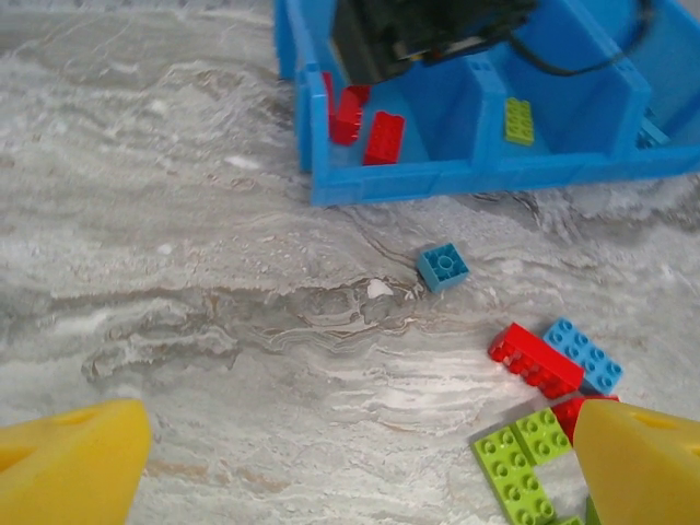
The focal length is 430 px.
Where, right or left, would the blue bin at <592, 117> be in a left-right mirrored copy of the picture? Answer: left
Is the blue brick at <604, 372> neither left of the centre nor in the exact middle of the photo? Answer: yes
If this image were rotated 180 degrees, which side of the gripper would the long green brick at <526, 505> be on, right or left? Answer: left
